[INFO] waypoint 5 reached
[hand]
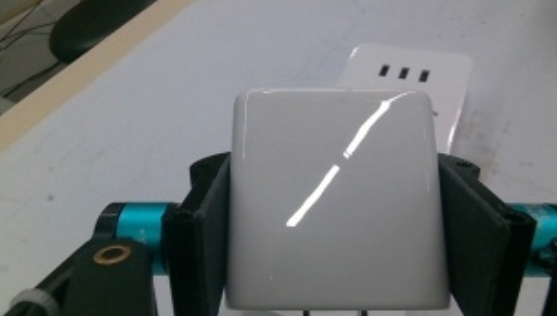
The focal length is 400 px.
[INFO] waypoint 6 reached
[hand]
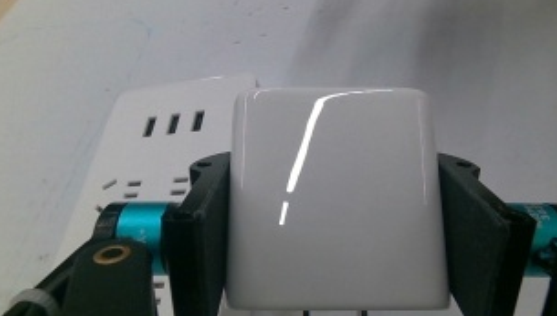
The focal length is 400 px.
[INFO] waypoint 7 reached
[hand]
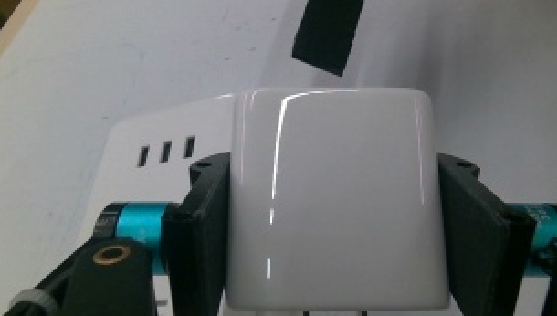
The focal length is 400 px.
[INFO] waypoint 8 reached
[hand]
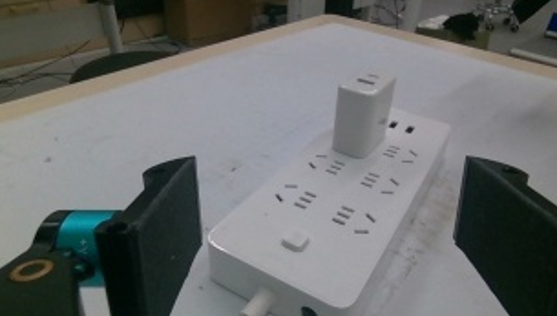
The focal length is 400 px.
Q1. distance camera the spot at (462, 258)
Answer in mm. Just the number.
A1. 241

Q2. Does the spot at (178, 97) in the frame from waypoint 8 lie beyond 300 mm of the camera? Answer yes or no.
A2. yes

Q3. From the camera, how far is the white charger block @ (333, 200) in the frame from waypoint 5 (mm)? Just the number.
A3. 91

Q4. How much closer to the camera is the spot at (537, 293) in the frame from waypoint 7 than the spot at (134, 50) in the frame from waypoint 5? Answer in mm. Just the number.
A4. 298

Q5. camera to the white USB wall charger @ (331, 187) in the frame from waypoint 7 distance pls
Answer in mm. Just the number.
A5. 85

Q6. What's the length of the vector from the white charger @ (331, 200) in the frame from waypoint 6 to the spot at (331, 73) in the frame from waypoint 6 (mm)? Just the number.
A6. 158

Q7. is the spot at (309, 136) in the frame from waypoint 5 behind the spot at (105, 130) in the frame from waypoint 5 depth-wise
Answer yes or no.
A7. no

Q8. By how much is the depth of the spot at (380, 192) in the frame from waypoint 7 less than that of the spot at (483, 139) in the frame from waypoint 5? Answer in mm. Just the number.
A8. 180

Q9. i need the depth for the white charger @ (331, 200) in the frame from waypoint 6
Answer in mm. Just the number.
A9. 90

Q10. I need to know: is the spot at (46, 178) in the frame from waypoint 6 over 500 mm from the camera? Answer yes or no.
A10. no

